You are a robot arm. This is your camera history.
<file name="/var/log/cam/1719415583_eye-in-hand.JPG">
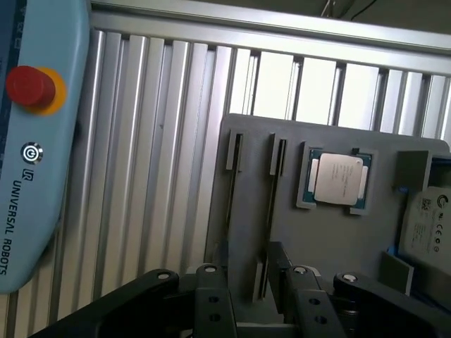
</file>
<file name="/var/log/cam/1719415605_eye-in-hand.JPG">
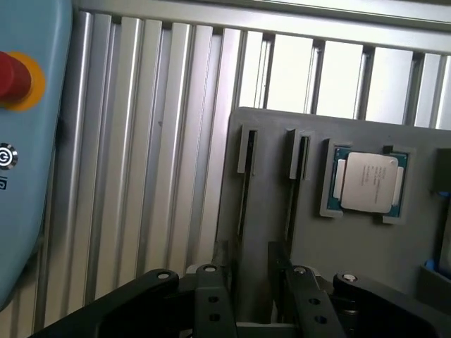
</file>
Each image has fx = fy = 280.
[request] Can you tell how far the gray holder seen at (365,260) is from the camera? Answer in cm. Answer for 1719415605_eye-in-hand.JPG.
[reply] 21.7 centimeters.
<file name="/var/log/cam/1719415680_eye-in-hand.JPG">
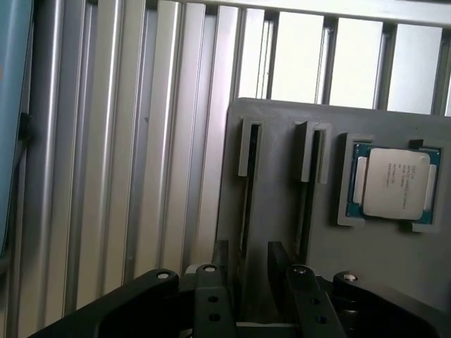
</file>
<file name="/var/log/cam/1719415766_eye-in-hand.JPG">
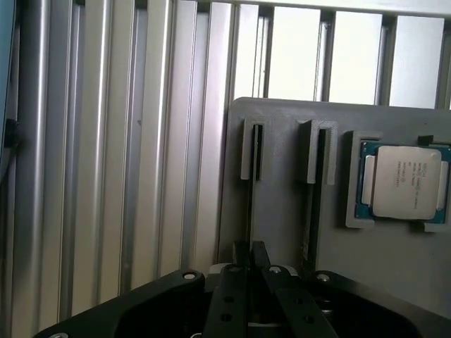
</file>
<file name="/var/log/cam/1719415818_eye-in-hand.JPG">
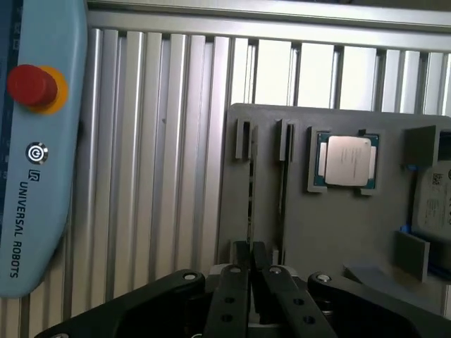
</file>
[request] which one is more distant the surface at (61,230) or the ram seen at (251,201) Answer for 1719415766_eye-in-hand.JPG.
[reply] The surface at (61,230).
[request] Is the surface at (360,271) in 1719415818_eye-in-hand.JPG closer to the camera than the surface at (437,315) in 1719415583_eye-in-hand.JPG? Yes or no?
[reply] No.
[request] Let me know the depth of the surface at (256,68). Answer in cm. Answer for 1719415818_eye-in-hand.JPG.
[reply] 25.6 centimeters.
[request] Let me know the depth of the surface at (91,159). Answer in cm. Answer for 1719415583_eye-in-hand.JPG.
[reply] 26.2 centimeters.
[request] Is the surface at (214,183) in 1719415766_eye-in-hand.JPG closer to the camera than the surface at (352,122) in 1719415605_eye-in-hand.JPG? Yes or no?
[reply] Yes.
